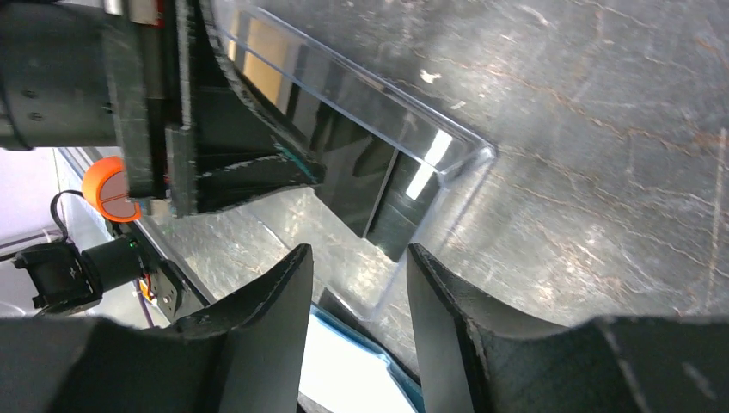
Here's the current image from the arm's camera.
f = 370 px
distance camera the point at (x=701, y=75)
a) 1.6 in b) 9.4 in c) 2.9 in d) 5.3 in
=> d)
distance camera the point at (x=623, y=293)
a) 6.7 in b) 2.1 in c) 12.0 in d) 3.7 in
=> a)
distance camera the point at (x=231, y=79)
a) 6.0 in b) 3.4 in
=> a)
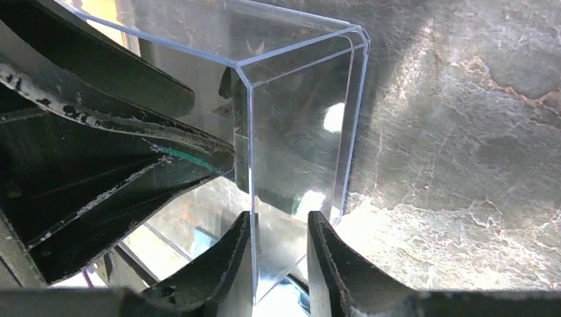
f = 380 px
distance camera the point at (x=390, y=173)
a) 6.0 in b) 12.6 in
=> a)
distance camera the point at (x=524, y=285)
a) 10.4 in b) 1.3 in c) 2.7 in d) 5.3 in
=> d)
distance camera the point at (x=409, y=230)
a) 15.3 in b) 6.2 in c) 9.8 in
=> b)
